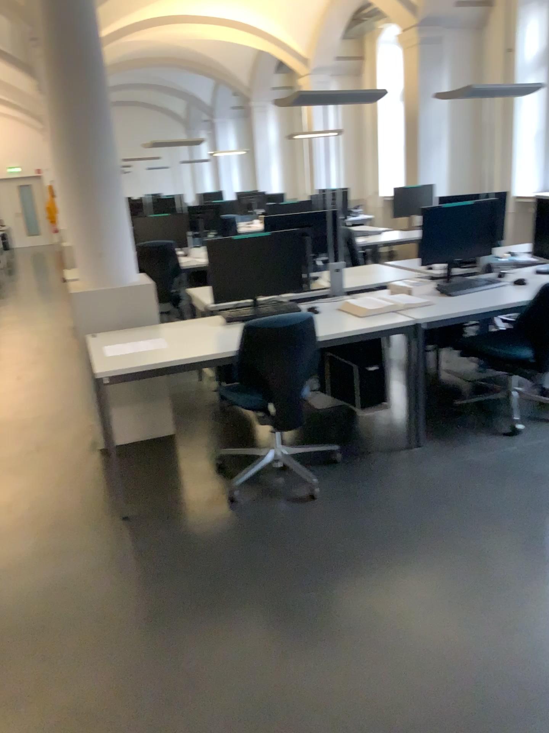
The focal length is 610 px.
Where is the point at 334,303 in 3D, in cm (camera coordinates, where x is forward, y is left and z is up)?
(357, -36, 32)

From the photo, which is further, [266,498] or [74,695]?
[266,498]

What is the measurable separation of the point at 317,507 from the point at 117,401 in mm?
1507

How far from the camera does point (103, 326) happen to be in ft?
11.4

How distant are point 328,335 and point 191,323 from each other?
0.77 metres

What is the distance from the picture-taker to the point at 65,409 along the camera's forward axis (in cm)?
431

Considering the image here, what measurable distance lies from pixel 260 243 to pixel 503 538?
1970mm

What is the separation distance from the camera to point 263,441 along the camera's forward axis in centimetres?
302

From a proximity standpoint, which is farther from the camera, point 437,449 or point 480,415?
point 480,415

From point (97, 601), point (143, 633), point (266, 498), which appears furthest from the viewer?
point (266, 498)

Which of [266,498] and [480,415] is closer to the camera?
[266,498]

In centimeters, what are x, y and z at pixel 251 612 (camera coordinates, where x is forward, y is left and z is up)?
(218, 8, -90)

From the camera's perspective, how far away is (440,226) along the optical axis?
388 cm

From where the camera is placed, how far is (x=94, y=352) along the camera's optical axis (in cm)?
297

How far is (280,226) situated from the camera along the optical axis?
4109mm

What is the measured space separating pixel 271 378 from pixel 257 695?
137 centimetres

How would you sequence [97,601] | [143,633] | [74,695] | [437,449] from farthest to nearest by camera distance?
[437,449]
[97,601]
[143,633]
[74,695]

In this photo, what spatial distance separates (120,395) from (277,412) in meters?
1.22

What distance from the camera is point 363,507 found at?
2.81 metres

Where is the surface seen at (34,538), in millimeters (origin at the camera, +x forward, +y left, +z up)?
(2756, 1076, -809)

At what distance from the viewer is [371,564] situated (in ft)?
7.87

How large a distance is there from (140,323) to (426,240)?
1.87 metres

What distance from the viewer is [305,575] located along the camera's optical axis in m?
2.36
